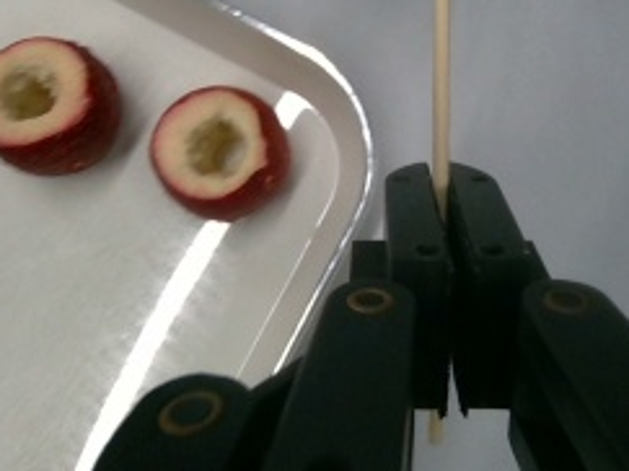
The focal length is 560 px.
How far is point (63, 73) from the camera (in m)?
0.124
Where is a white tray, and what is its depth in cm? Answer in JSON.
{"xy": [55, 293], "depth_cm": 13.7}
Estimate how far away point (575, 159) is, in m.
0.150
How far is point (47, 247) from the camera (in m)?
0.138
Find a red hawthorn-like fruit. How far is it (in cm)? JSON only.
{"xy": [218, 148], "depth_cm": 12.6}
